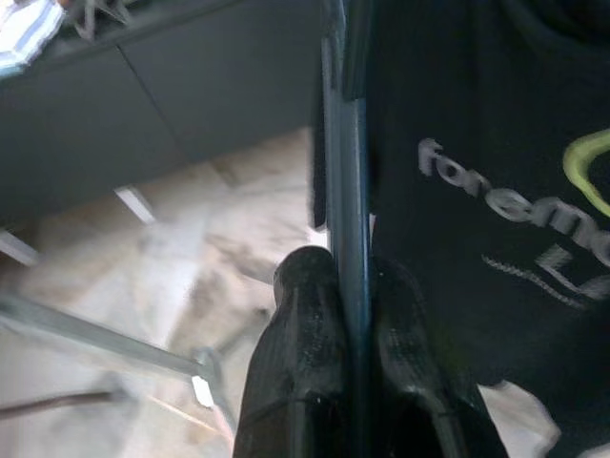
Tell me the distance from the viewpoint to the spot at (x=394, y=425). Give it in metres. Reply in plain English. The z-distance from the camera to the spot at (x=394, y=425) is 0.059 m.
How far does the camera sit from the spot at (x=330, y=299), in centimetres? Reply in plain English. The depth of the spot at (x=330, y=299) is 7.2 cm.
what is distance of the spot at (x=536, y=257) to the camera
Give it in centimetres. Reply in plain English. The camera sees the spot at (x=536, y=257) at a depth of 33.5 cm.
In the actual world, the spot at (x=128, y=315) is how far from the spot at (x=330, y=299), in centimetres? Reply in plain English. The distance from the spot at (x=128, y=315) to the spot at (x=330, y=299) is 111.0 cm.
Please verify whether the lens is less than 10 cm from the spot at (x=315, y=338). Yes
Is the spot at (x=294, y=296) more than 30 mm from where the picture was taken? Yes
